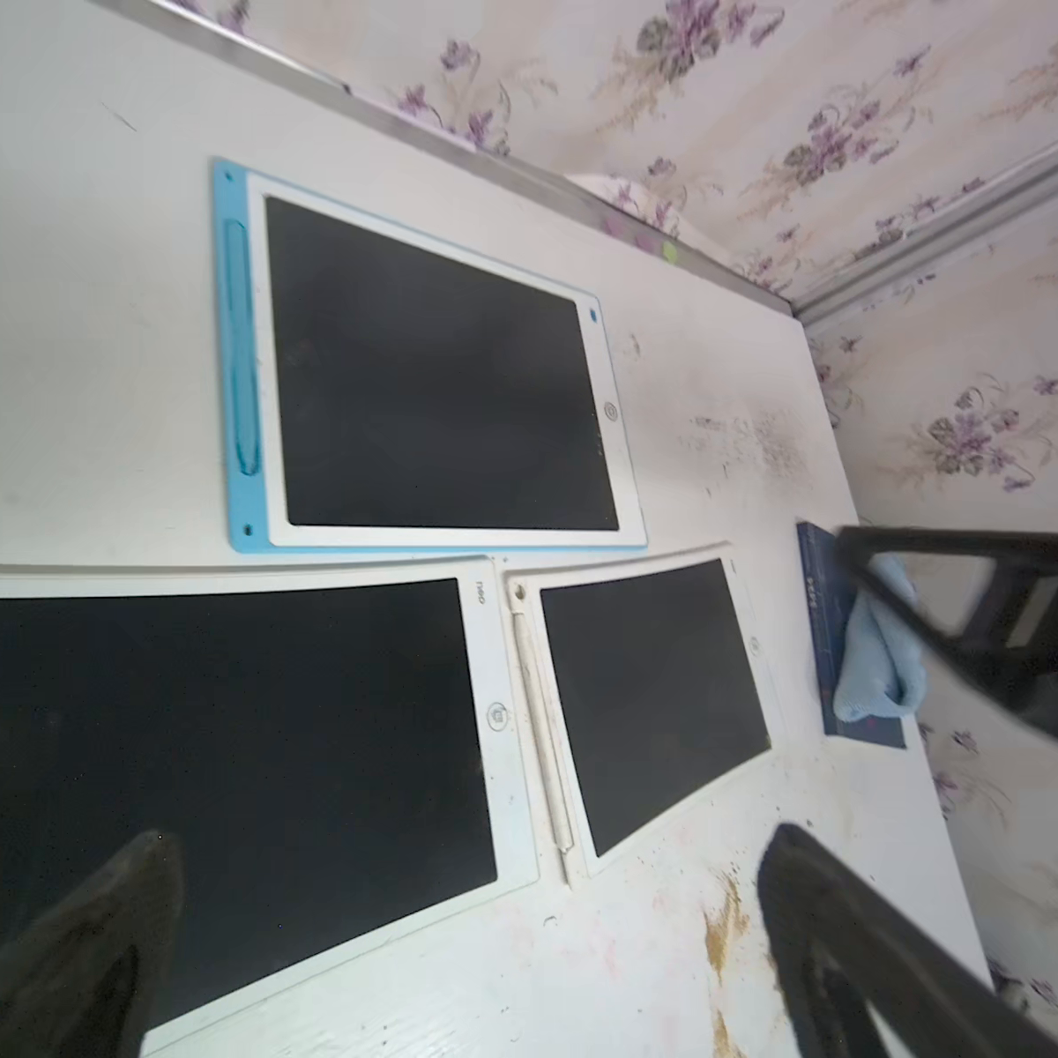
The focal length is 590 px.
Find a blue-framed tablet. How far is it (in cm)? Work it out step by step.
Position in the image: (432, 367)
Opposite edges: (428, 235), (432, 551)
Size in pixels = √((432 − 428)² + (551 − 235)²) = 316 px
Real size ≈ 19.0 cm
Depth = focal length × real size / size in pixels = 590 × 19.0 / 316 = 35.5 cm
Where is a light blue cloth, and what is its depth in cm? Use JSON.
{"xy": [874, 660], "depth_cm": 50.8}
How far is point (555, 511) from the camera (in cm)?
37.7
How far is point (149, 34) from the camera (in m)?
0.298
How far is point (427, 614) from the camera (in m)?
0.303
